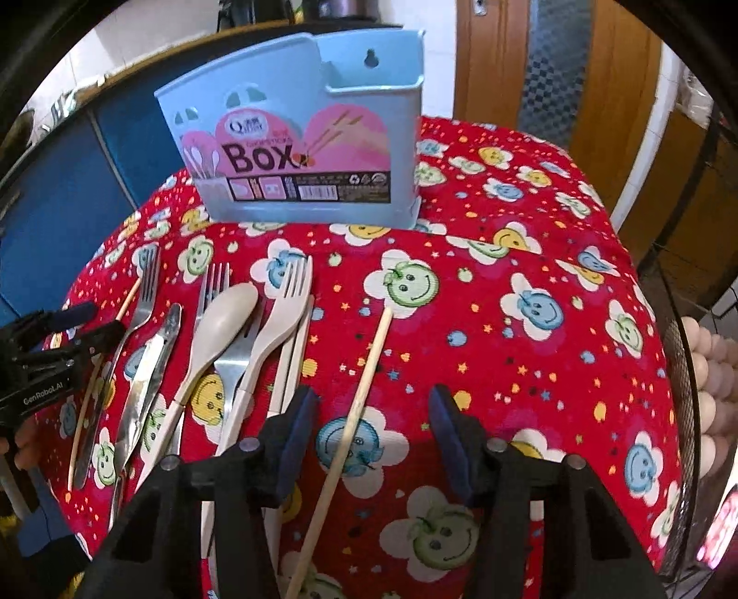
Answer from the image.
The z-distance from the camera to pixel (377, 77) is 14.1 centimetres.
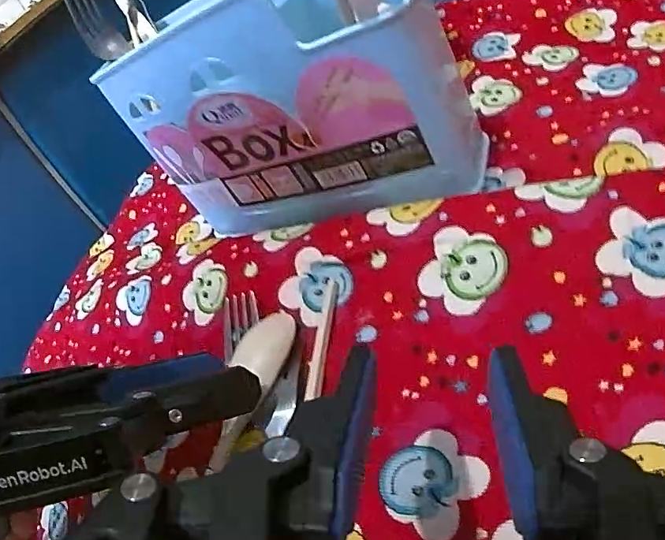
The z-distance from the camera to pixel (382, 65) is 18.9 centimetres.
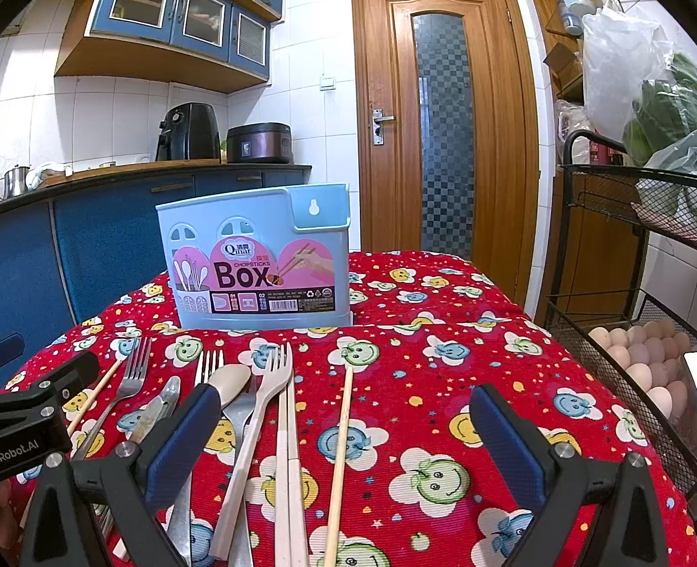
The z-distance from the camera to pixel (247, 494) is 11.8 centimetres.
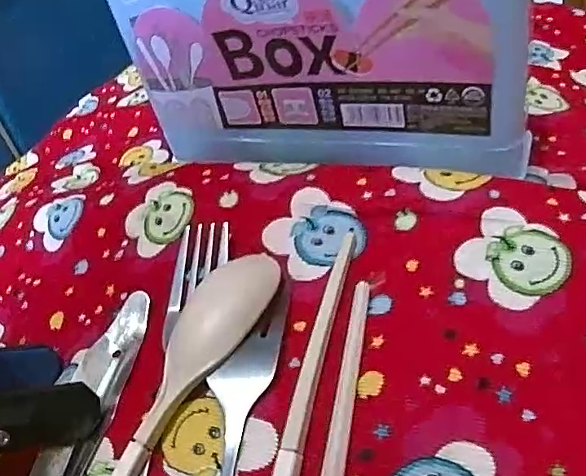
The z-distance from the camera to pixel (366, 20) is 17.6 centimetres.
